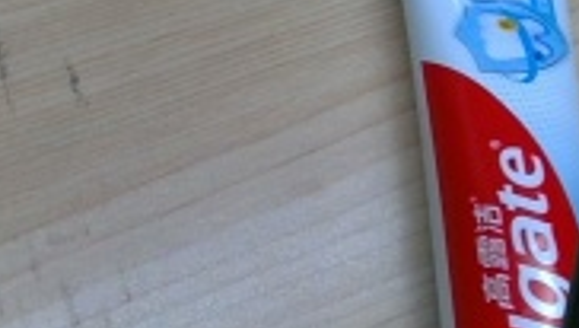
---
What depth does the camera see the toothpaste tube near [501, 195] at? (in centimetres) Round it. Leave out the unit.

17

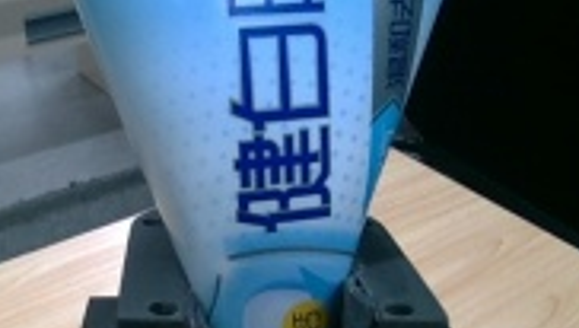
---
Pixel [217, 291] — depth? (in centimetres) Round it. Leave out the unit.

8

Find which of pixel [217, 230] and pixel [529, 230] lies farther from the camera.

pixel [529, 230]

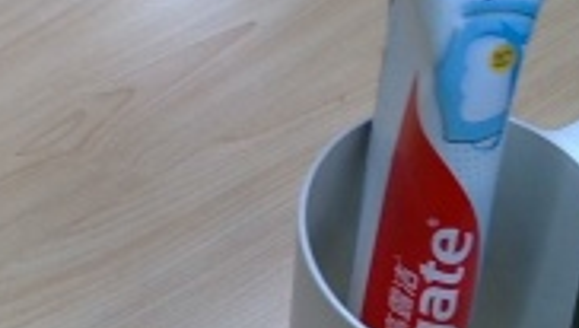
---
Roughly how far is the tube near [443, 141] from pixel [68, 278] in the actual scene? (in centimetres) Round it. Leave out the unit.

17

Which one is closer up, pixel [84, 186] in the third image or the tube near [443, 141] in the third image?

tube near [443, 141] in the third image

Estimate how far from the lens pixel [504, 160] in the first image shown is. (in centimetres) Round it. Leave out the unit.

18

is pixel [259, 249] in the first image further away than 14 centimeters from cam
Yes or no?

yes

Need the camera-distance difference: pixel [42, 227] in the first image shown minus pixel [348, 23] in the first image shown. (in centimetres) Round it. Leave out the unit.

-3

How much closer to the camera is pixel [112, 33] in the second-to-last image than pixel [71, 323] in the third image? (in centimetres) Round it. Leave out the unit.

17

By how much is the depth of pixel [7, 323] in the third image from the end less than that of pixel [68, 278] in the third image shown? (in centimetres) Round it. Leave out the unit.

8

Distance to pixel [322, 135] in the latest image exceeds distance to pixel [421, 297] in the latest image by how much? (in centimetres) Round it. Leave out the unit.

14

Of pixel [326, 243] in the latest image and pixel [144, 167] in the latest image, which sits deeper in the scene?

pixel [144, 167] in the latest image

